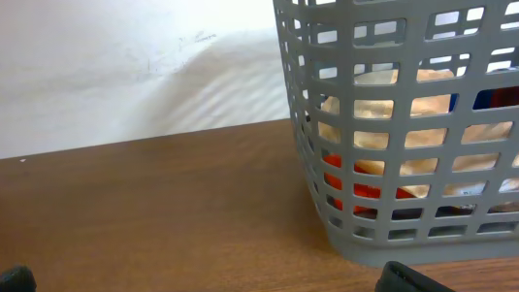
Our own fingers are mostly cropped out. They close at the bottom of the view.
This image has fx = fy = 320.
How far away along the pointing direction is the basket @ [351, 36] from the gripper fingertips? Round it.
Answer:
about 12 cm
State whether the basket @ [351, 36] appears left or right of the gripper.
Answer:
right
